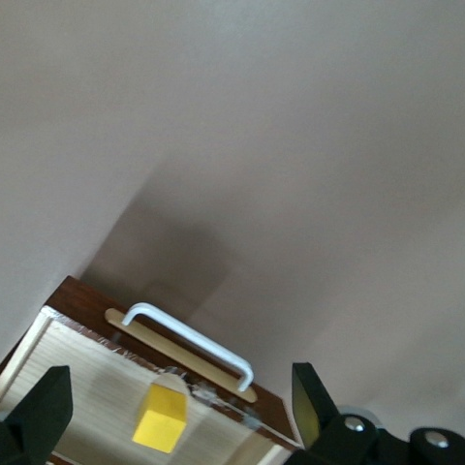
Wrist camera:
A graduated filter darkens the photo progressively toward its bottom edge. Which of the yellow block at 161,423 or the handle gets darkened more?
the yellow block

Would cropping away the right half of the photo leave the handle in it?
yes

